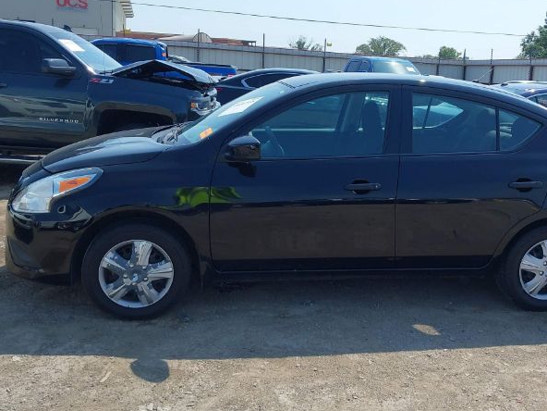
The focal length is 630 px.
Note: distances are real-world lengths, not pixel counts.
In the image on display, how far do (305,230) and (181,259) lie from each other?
0.86 metres

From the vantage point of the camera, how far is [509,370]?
376 centimetres

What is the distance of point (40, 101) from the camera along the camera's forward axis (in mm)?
7864

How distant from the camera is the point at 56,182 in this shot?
432 centimetres

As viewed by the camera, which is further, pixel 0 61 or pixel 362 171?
pixel 0 61

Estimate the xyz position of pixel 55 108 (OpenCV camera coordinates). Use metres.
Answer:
(-2.67, -1.19, 7.88)

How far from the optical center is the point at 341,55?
100 feet

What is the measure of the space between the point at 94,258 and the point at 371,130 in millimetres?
2099

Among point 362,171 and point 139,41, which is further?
point 139,41

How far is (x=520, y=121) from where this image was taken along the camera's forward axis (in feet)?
14.8

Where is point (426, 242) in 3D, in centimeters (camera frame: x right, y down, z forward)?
(110, 26, 442)

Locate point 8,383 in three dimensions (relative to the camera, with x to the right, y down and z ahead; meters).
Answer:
(-1.44, 0.97, 3.55)

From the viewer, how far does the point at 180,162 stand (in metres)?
4.27

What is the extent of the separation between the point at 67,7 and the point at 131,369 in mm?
43463

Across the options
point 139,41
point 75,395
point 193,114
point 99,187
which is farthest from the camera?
point 139,41

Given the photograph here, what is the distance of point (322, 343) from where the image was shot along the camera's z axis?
160 inches

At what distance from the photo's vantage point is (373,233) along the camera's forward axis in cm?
435

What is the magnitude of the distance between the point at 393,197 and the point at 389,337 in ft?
3.12

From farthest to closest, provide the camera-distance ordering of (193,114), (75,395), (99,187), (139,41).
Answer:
(139,41)
(193,114)
(99,187)
(75,395)

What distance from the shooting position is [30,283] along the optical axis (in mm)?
4894

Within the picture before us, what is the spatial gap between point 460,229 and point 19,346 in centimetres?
301

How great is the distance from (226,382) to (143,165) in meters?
1.56
